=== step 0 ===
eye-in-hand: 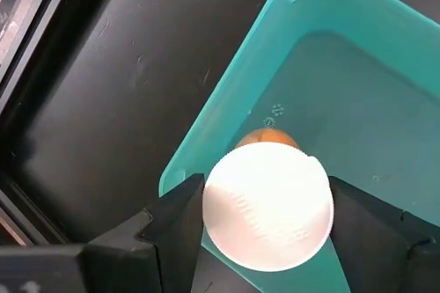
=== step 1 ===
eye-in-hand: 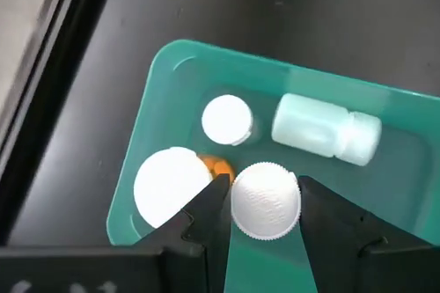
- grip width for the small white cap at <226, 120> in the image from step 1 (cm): 2.7
